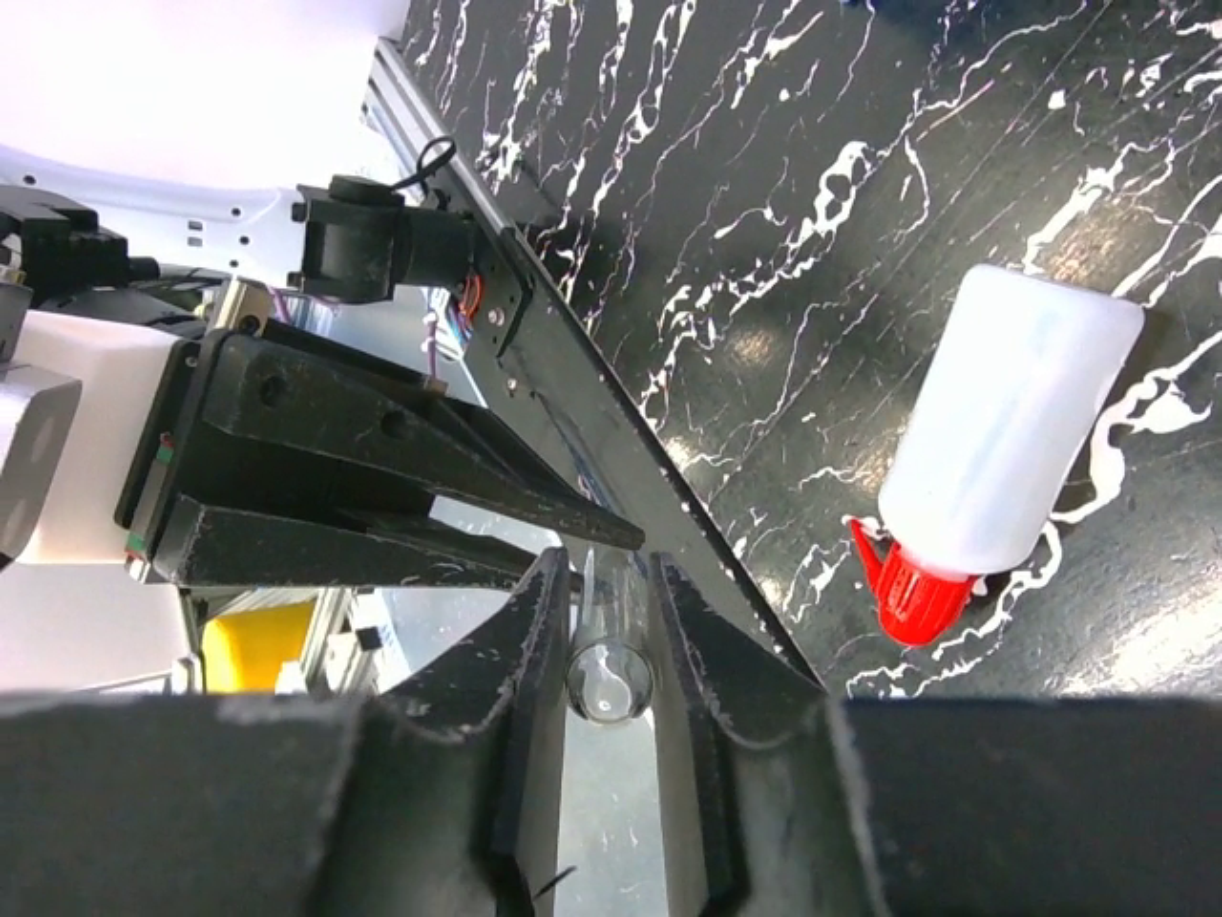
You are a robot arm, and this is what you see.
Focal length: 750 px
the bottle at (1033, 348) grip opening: 5.6 centimetres
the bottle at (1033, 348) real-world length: 14.7 centimetres
